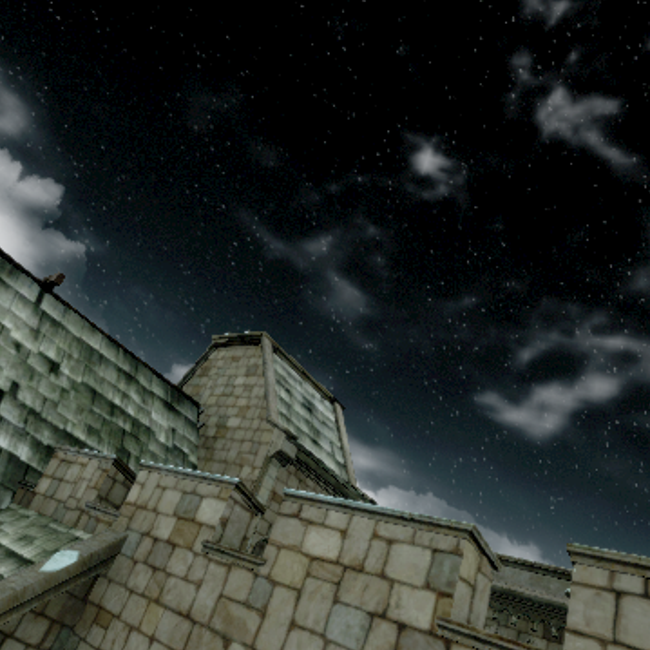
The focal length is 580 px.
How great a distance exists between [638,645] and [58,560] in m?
6.77

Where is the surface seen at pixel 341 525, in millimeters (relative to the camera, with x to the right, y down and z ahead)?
(112, 2184, 6488)

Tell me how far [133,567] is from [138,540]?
1.23ft

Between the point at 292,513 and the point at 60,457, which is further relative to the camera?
the point at 60,457

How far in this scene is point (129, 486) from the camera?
9.97 m

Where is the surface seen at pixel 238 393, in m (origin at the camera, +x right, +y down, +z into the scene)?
(-2.80, 2.18, 17.76)

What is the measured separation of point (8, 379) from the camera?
12.1 meters

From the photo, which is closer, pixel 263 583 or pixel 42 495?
pixel 263 583

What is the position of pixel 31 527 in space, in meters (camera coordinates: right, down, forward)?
(-5.05, 3.52, 9.47)

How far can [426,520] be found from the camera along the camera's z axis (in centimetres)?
597

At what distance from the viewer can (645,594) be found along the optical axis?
187 inches

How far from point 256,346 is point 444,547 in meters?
13.4

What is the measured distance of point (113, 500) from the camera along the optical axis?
9.70 m

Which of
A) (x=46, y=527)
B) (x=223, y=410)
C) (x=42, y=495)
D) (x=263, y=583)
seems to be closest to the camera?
(x=263, y=583)

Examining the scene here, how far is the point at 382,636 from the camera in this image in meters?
5.56

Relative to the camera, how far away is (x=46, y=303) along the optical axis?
14381 millimetres

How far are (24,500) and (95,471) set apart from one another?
2119 mm

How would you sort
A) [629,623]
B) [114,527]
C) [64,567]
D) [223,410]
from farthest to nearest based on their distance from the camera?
[223,410]
[114,527]
[64,567]
[629,623]

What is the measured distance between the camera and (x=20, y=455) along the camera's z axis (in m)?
11.5

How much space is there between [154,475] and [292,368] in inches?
426

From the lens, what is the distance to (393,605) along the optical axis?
18.6 feet

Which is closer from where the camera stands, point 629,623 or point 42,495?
point 629,623

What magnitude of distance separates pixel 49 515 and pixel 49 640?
8.93ft
